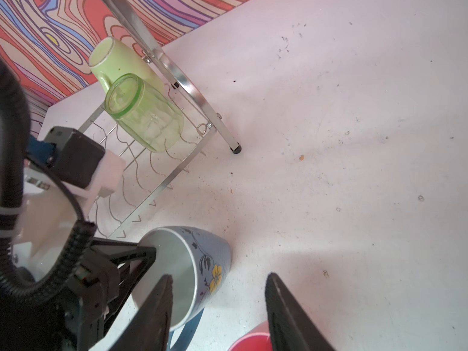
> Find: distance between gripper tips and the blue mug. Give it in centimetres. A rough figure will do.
8
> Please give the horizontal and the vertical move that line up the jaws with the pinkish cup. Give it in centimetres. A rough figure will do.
3 right / 9 down
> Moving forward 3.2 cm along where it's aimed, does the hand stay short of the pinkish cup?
No.
